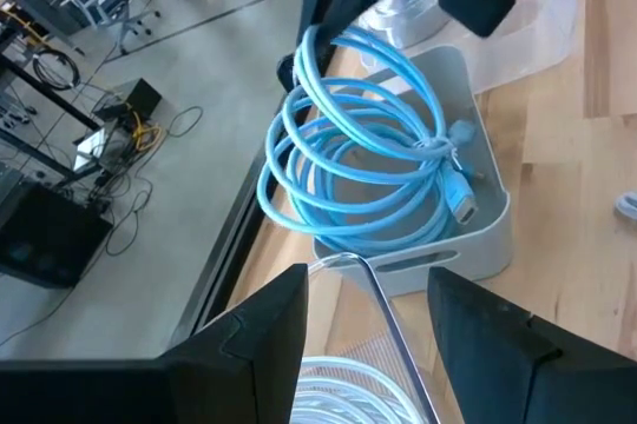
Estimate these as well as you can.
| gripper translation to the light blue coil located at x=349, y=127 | left by 0.001 m, up by 0.028 m, forward by 0.132 m |
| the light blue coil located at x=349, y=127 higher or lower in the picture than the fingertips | higher |
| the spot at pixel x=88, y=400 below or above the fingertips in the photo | below |
